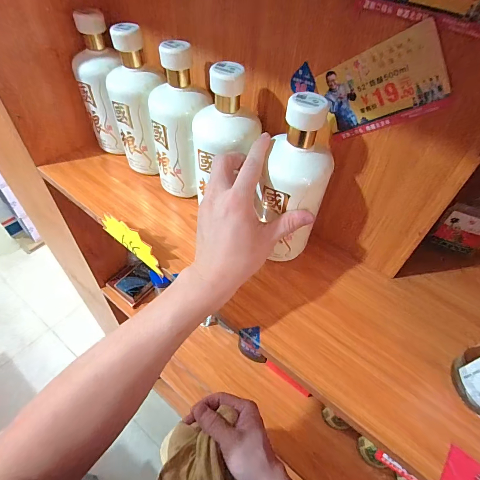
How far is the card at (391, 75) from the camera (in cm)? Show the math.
Edges: (330, 111), (442, 54)
Actual size ≈ 11.5 cm
Size in the image = √((442 - 330)² + (111 - 54)²) = 126 px
Focal length ≈ 310 px
Distance from the camera = focal length · actual size / size in the image = 310 · 11.5 / 126 = 28.3 cm
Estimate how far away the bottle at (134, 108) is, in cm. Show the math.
Edges: (138, 24), (129, 166)
Actual size ≈ 20.3 cm
Size in the image = √((138 - 129)² + (166 - 24)²) = 142 px
Distance from the camera = focal length · actual size / size in the image = 310 · 20.3 / 142 = 44.3 cm
